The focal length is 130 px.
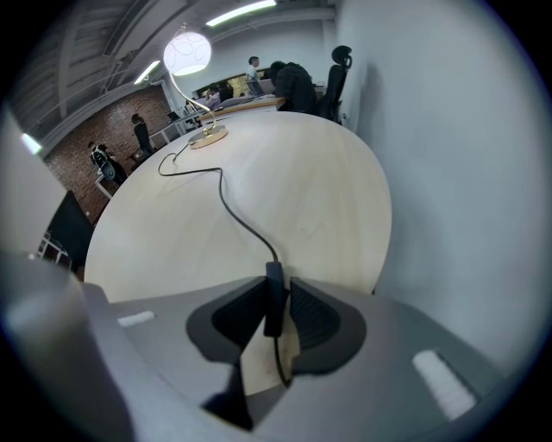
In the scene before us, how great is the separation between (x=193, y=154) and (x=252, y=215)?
357 millimetres

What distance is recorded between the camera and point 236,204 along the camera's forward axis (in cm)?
19.4

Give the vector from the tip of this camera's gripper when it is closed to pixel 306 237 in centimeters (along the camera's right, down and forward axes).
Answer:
(4.1, -3.1, 4.1)

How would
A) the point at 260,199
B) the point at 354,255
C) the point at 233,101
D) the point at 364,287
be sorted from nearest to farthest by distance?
the point at 364,287 < the point at 354,255 < the point at 260,199 < the point at 233,101

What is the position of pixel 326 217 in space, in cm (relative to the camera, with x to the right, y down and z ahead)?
(6.3, -0.2, 16.0)

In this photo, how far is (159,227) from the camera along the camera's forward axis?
7.52 inches

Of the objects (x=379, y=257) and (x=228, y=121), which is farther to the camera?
(x=228, y=121)

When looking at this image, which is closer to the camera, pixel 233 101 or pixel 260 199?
pixel 260 199

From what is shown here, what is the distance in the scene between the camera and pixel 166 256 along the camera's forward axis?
0.155m

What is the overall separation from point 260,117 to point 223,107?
882mm

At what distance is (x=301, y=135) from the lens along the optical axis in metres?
0.321

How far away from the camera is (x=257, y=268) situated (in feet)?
0.439

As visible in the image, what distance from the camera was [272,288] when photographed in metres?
0.103

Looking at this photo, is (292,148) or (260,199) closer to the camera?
(260,199)

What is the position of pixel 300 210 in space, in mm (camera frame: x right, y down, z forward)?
(31, -11, 171)

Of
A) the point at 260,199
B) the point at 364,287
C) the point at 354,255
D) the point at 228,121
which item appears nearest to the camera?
the point at 364,287

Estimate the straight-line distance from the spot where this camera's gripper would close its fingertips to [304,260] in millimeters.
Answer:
46

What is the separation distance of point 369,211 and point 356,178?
0.072 meters

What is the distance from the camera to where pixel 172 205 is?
21.9 cm

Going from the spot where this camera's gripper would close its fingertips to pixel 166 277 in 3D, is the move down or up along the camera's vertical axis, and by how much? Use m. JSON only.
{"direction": "down", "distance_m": 0.027}

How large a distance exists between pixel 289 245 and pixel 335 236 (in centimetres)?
5.5

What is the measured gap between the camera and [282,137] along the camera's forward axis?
1.059ft

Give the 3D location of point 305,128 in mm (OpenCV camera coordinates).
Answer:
(88, -281, 353)

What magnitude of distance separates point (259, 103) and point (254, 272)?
1.143 m

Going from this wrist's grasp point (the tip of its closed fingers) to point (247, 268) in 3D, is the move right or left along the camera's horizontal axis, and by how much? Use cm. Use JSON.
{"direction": "left", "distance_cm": 2.6}

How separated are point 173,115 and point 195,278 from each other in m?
4.295

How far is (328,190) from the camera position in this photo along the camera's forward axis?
0.186 metres
